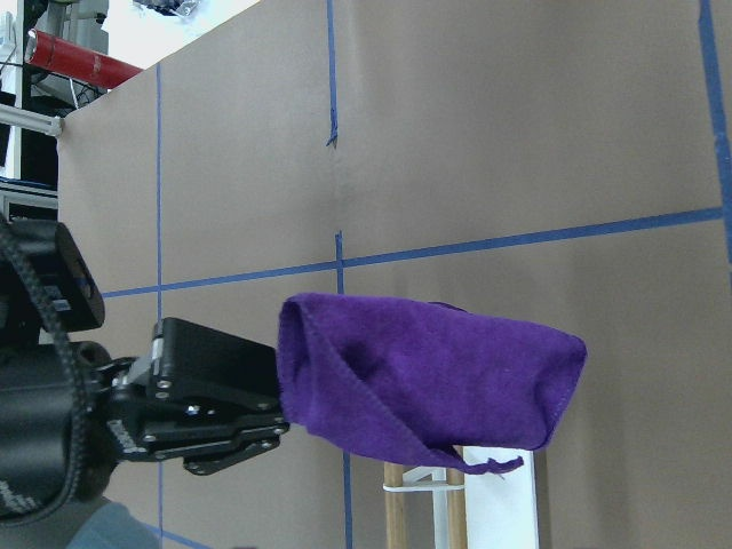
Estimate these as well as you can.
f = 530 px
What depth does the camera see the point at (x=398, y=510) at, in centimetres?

Depth: 43.5 centimetres.

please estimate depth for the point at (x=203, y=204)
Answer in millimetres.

Around 844 millimetres.

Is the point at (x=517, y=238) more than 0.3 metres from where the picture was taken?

yep

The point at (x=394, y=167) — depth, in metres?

0.616 metres from the camera.

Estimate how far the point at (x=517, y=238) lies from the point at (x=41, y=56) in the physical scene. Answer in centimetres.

Best guess: 98.5 centimetres.

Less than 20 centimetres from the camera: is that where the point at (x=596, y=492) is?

nope

